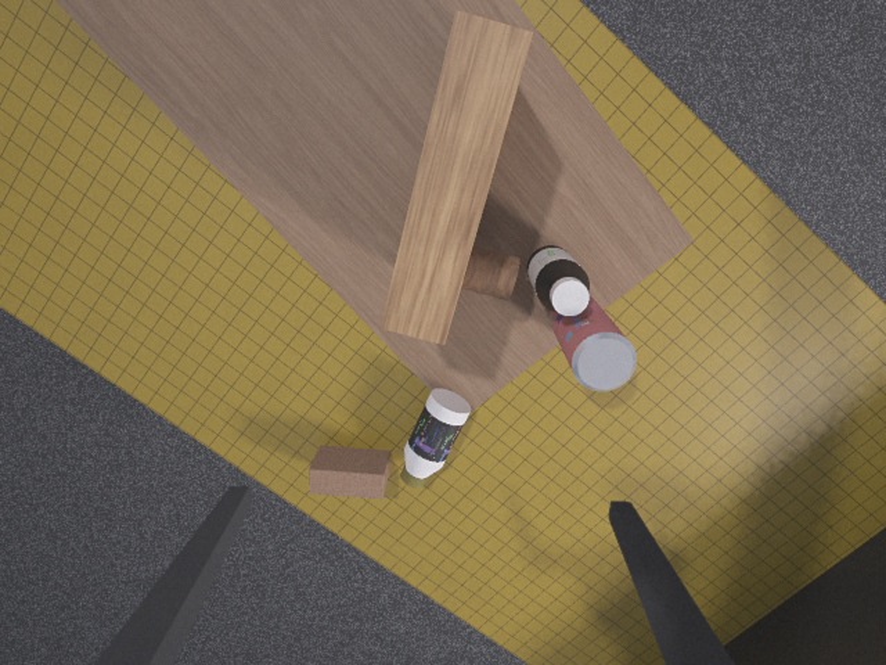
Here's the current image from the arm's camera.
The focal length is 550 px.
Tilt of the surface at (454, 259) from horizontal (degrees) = 0
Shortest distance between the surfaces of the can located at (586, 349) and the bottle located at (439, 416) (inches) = 4.7
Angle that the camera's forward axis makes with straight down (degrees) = 19
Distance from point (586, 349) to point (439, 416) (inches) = 7.4
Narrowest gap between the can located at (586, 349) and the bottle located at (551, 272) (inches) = 0.4
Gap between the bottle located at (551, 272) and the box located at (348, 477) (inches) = 10.0
